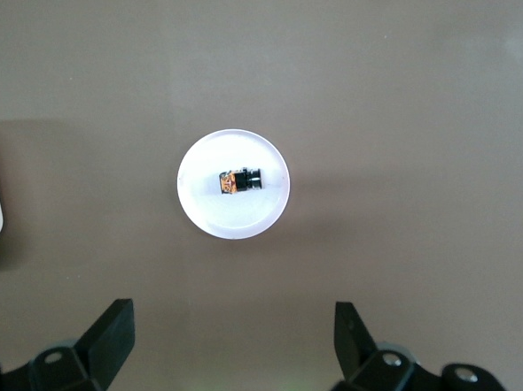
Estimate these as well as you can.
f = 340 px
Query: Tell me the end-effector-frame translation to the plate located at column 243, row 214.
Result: Left by 1.4 cm / down by 3.9 cm / forward by 42.7 cm.
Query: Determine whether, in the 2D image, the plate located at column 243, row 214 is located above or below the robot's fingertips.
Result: Above.
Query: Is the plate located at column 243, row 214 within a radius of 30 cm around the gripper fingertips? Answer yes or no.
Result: No.
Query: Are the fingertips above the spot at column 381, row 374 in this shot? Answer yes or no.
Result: Yes.
